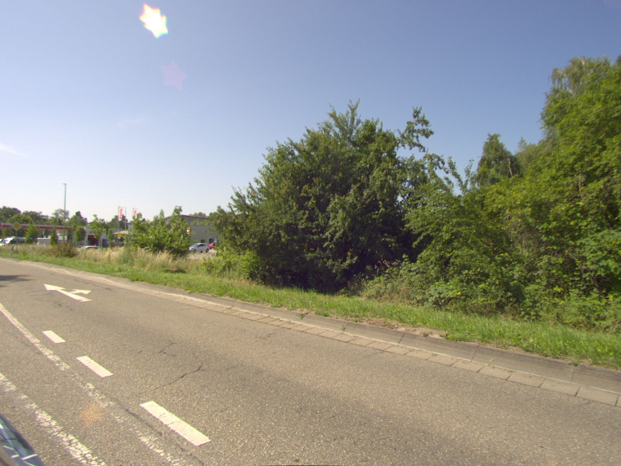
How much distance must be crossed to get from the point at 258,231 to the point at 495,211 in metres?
6.29

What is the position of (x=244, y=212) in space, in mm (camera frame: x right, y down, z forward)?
(-2022, -610, 11769)

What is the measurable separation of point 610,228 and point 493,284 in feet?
8.29

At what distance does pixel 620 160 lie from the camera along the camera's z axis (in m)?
8.48

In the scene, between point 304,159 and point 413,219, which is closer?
point 413,219

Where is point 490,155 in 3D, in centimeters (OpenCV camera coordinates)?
(2439, -1014, 5275)

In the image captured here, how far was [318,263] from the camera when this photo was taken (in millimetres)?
11479

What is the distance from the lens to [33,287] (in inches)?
519

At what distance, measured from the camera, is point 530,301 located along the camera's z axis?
7.61 metres

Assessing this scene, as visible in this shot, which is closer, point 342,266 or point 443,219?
point 443,219

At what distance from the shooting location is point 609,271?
298 inches

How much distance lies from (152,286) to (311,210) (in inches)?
216

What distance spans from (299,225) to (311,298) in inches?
86.2

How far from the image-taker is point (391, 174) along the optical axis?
445 inches

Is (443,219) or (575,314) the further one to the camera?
(443,219)

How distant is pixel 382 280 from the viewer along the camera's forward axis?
1114 cm

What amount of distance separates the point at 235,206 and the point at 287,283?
324cm

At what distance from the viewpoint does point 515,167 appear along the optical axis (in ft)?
171

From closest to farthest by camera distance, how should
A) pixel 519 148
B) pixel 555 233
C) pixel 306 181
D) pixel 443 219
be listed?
pixel 555 233 → pixel 443 219 → pixel 306 181 → pixel 519 148

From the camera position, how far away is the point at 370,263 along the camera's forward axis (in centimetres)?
1203

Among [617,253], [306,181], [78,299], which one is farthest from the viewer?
[306,181]

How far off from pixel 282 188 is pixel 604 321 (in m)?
8.48

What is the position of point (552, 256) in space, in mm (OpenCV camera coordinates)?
(5663, 530, 9155)
